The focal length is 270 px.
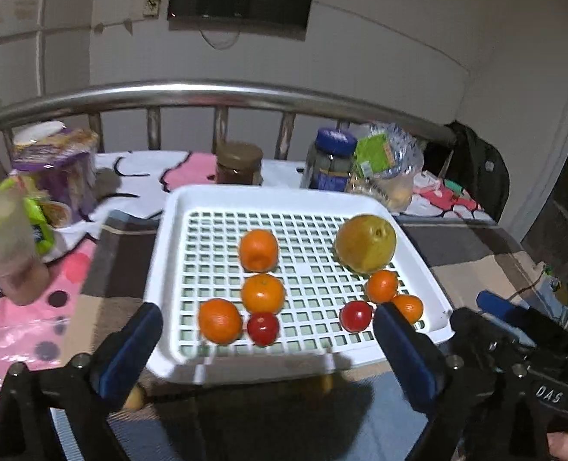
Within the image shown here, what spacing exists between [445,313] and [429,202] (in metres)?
0.342

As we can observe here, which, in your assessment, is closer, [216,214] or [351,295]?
[351,295]

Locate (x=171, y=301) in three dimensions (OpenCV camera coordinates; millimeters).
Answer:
(-105, 67, 227)

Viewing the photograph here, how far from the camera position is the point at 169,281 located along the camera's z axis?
23.3 cm

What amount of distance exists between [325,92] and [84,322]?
1.925 feet

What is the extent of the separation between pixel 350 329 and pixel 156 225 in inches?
10.35

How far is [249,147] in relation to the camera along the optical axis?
1.327ft

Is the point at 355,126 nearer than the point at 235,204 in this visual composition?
No

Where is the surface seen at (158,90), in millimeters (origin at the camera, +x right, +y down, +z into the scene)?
(-240, -273, 422)

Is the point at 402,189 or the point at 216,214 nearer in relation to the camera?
the point at 216,214

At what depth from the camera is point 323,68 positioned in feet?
4.519

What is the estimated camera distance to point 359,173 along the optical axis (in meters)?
0.434

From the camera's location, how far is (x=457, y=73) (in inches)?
58.30

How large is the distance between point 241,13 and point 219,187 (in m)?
1.288

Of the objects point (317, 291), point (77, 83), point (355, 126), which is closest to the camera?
point (317, 291)

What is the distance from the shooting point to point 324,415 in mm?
183

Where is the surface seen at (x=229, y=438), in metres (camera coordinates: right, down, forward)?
(-0.039, 0.160, 0.155)

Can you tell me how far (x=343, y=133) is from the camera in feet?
1.283

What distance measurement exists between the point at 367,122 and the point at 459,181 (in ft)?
1.276

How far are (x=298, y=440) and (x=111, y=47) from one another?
1774 mm

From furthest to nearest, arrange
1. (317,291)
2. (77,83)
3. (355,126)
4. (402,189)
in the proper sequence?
(77,83) → (355,126) → (402,189) → (317,291)

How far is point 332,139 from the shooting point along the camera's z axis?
0.359 metres

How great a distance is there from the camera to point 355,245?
28.0 centimetres
